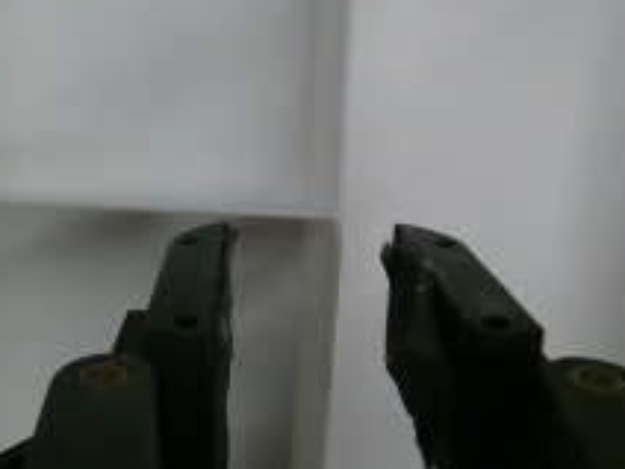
How far is the spot at [535, 302] from me, looking through this camera (cm)? Leave out the unit. Answer: 15.2
How far is the spot at [110, 334] away from the spot at [260, 160] (cm)? Leave out the unit. Answer: 4.8
The spot at [538, 284] vs the spot at [110, 334]: is the first one farther from the camera? Answer: yep
